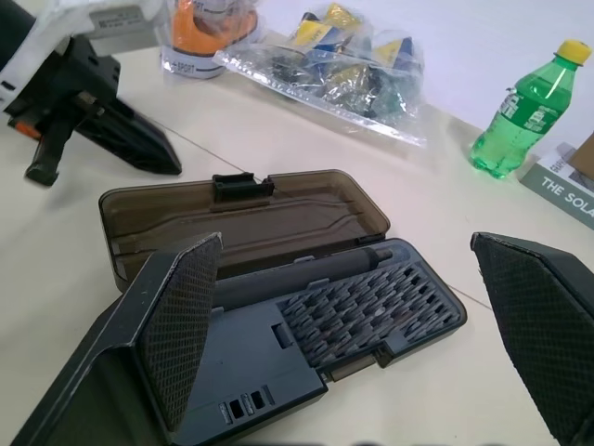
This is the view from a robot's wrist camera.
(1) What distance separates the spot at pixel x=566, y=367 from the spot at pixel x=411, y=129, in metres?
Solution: Somewhere around 0.405 metres.
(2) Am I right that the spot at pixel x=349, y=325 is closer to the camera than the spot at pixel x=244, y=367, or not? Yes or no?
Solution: No
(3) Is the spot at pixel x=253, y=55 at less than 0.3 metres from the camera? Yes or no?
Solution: No
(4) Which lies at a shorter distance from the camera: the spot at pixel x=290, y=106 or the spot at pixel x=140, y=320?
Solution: That would be the spot at pixel x=140, y=320.
